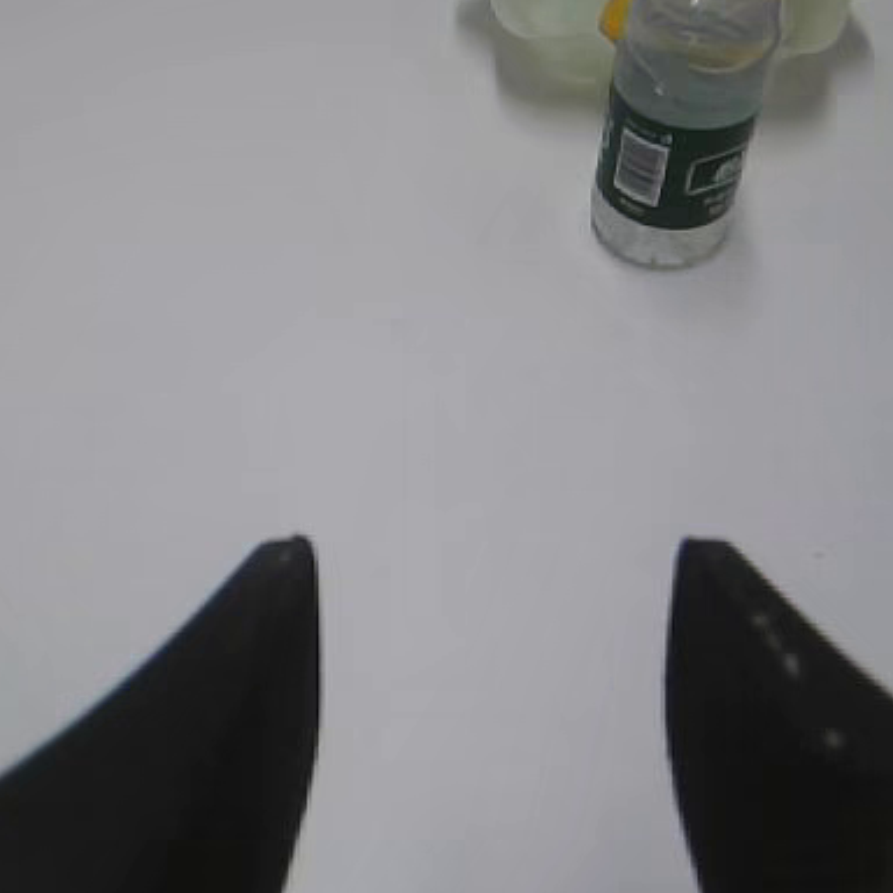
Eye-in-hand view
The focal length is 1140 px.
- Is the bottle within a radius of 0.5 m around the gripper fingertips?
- Yes
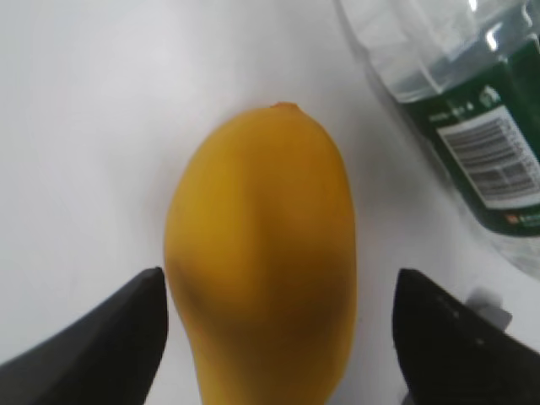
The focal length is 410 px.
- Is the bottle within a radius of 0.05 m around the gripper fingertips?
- No
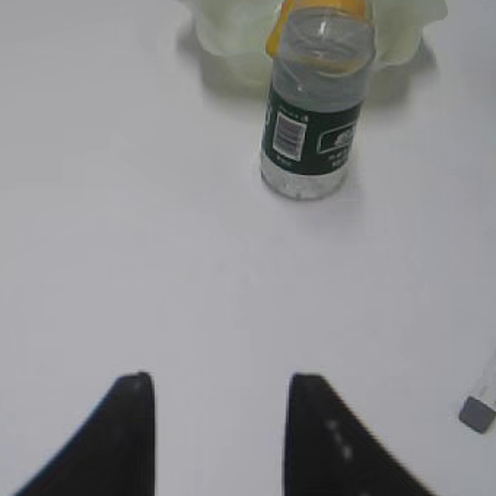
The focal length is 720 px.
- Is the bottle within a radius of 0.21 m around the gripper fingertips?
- No
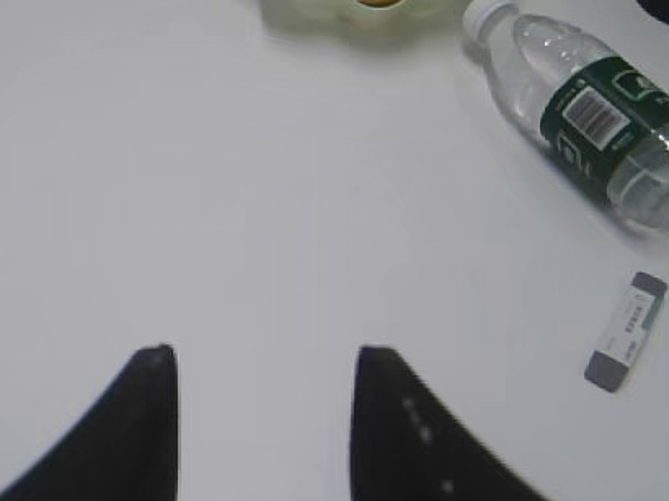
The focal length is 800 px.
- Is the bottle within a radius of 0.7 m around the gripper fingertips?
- Yes
